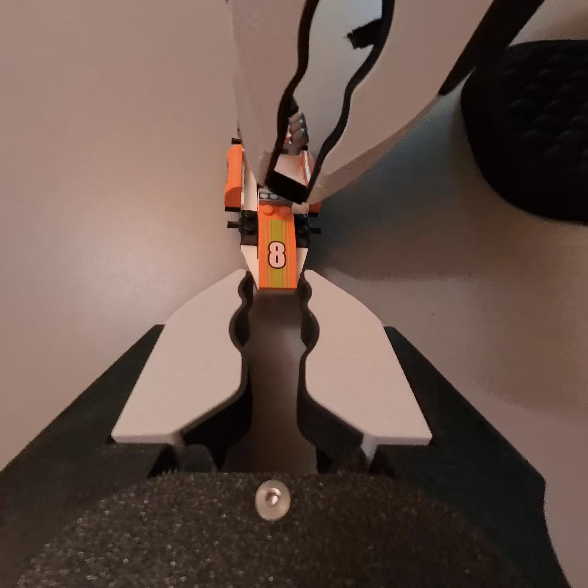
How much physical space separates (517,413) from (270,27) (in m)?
0.187

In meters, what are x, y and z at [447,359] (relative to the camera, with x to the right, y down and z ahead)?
(0.077, 0.033, 0.154)

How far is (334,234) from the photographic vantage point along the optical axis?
0.556 ft

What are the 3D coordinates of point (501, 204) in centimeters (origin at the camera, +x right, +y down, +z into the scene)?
(12.3, -5.4, 18.5)

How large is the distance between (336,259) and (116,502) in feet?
0.459

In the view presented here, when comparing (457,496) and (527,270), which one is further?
(527,270)

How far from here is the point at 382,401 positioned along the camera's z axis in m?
0.072

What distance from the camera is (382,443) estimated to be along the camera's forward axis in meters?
0.063

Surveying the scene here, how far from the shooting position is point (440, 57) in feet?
0.283

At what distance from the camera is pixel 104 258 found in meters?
0.153

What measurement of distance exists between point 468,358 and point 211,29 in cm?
27.2

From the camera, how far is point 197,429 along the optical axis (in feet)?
0.205

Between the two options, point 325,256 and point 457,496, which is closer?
point 457,496

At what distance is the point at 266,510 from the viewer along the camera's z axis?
0.050m

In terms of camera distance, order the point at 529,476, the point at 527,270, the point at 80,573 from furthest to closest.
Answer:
1. the point at 527,270
2. the point at 529,476
3. the point at 80,573

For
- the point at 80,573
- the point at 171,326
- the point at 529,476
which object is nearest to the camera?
the point at 80,573

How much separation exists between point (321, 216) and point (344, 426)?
0.130 m

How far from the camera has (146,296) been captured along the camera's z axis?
14.9 centimetres

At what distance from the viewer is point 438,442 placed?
6.4 cm

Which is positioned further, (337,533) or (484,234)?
(484,234)

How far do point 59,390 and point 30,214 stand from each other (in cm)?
9.9

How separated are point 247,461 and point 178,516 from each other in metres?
0.094

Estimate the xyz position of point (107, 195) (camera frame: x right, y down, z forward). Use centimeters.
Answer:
(-10.7, -5.6, 16.4)
